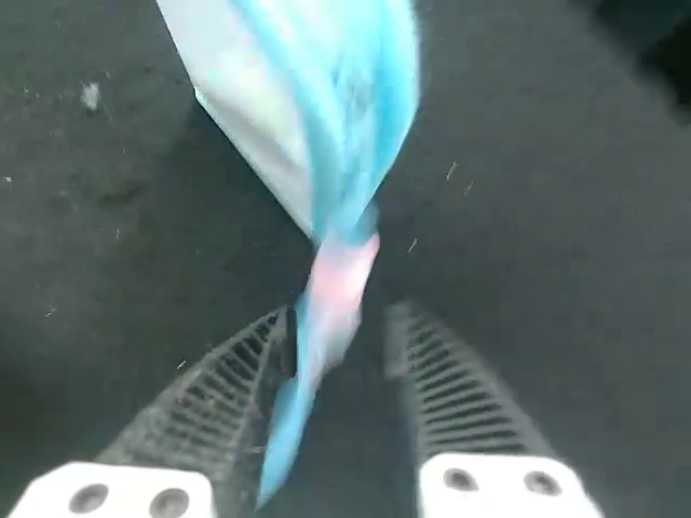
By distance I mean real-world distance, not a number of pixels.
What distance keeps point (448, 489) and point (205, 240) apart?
20.3 centimetres

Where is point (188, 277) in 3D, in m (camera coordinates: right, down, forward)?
(-0.076, 0.013, 0.248)

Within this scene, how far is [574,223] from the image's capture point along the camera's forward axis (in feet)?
0.996

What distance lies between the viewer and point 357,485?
0.771 feet

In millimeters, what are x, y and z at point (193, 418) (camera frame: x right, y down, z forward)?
(-27, 31, 93)

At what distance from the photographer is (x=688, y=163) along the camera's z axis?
33.3 centimetres

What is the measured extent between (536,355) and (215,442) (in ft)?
0.751

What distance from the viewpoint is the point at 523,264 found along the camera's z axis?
0.289 metres

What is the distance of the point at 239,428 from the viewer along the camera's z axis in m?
0.091

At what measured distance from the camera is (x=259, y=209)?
26.5cm

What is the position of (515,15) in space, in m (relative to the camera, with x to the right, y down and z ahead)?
(0.119, -0.161, 0.334)

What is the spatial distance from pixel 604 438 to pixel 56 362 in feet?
0.917

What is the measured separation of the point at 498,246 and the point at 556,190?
0.058m

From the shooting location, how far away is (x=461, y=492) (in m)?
0.077

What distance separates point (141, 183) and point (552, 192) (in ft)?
0.789

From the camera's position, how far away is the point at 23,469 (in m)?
0.208

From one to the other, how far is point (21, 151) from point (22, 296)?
76 millimetres

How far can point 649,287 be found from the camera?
302 mm
